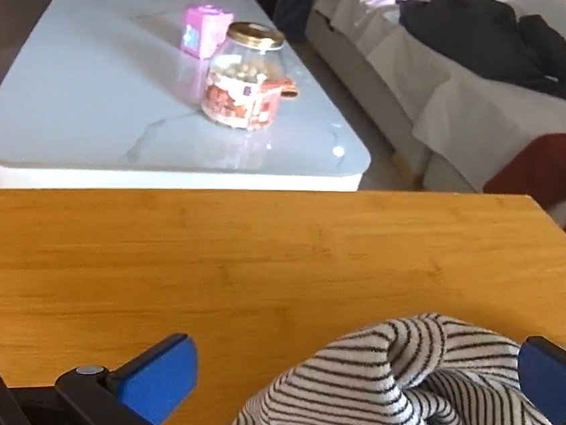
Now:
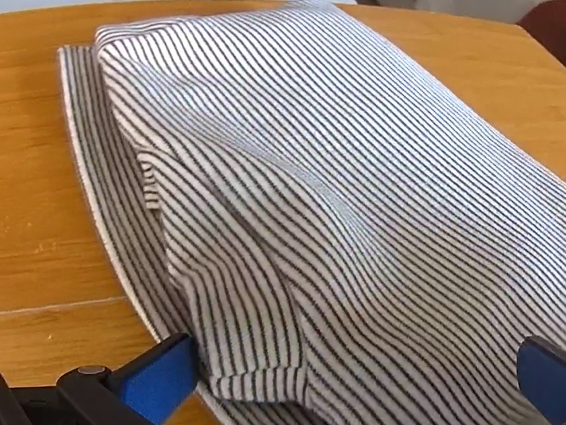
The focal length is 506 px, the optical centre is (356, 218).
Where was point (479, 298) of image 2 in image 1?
out of view
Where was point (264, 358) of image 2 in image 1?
out of view
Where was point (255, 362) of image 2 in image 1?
out of view
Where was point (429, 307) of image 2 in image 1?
out of view
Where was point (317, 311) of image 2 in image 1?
out of view
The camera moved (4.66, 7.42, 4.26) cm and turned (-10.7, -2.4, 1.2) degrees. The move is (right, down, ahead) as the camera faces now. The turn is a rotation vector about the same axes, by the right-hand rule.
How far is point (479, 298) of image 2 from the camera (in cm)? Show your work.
In image 1: out of view, so can't triangulate
Depth by eye: about 16.5 cm
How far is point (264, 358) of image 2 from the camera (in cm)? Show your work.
In image 1: out of view, so can't triangulate
Depth by eye: about 13.8 cm
